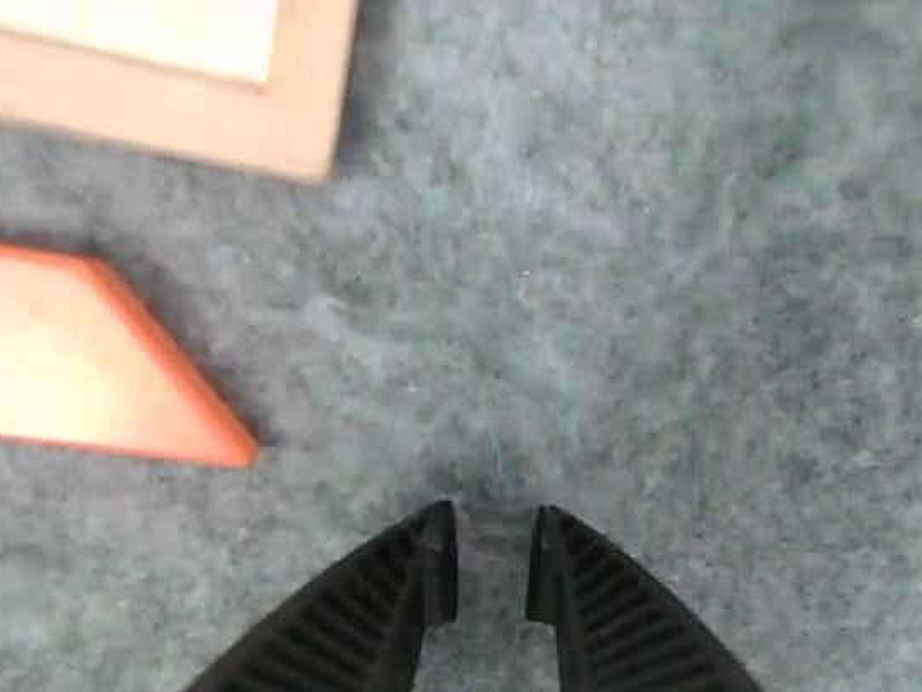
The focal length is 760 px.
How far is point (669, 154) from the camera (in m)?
0.119
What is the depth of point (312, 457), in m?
0.117
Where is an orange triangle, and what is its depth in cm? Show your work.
Pixel: (68, 362)
Edges: (96, 448), (117, 278)
Size in the image = √((117 − 96)² + (448 − 278)²) = 171 px
Physical size ≈ 2.3 cm
Depth = focal length × physical size / size in the image = 760 × 2.3 / 171 = 10.2 cm
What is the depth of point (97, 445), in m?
0.106
